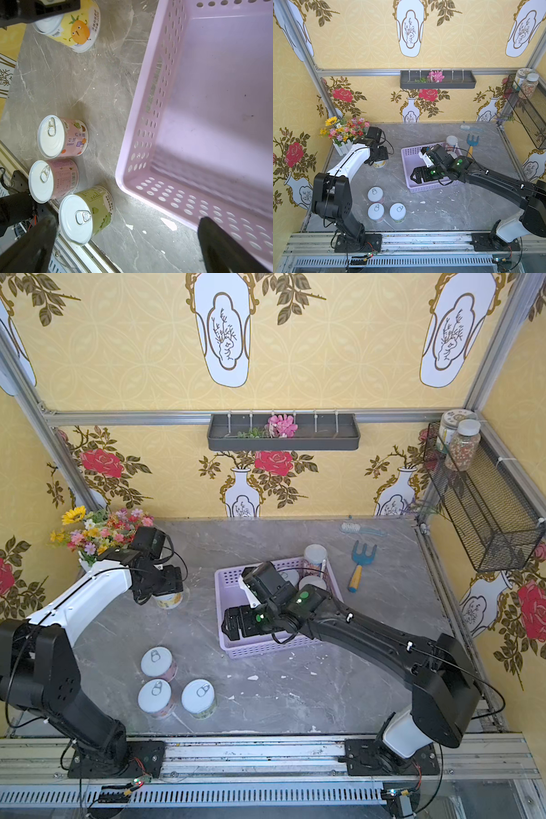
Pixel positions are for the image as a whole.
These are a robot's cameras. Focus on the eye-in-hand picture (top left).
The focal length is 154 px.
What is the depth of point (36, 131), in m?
0.401
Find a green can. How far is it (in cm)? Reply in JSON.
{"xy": [97, 208], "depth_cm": 24.6}
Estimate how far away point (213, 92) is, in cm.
21.7
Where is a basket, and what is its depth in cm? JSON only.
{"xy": [137, 118], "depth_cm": 18.4}
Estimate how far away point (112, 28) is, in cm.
30.4
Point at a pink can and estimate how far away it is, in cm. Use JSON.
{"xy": [75, 139], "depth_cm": 28.8}
